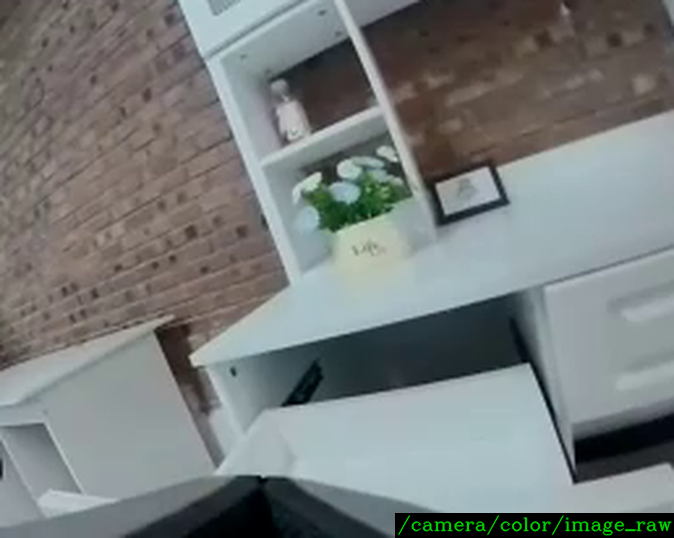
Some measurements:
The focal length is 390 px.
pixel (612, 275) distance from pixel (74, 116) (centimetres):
156.0
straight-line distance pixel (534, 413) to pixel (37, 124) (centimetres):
175.2
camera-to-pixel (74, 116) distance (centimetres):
117.6
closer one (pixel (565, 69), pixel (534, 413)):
pixel (534, 413)
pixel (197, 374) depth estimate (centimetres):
128.6
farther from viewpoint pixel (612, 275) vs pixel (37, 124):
pixel (37, 124)
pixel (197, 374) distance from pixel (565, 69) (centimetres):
141.1
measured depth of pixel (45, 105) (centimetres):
119.2
